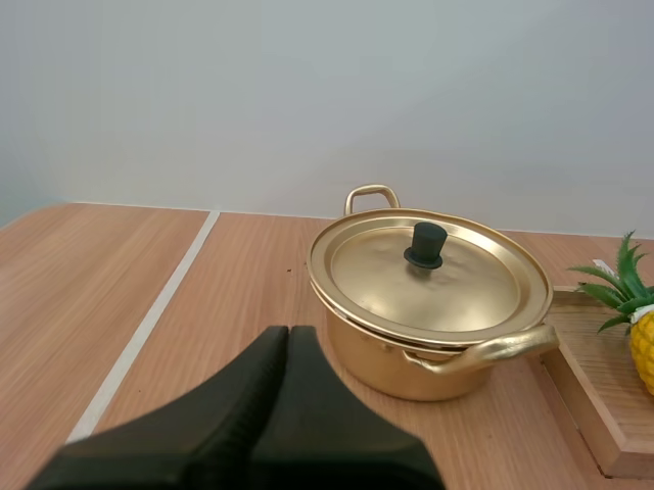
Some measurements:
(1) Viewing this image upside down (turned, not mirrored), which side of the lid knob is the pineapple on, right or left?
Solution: Left.
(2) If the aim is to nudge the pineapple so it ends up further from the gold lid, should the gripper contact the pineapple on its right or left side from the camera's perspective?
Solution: Left.
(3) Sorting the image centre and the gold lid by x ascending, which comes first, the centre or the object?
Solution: The centre.
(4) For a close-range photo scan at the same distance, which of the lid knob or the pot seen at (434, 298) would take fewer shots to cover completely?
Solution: The lid knob.
